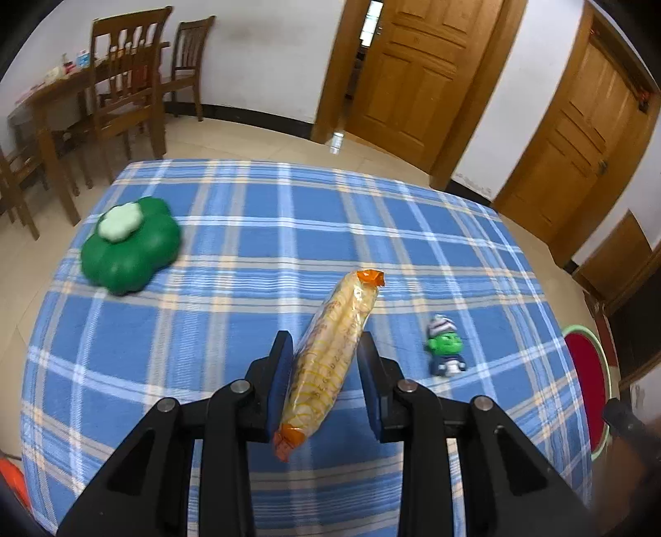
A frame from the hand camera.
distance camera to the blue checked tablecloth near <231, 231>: 20.5 centimetres
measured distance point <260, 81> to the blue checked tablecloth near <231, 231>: 178.9 centimetres
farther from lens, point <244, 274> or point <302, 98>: Point <302, 98>
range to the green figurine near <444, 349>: 16.3 centimetres
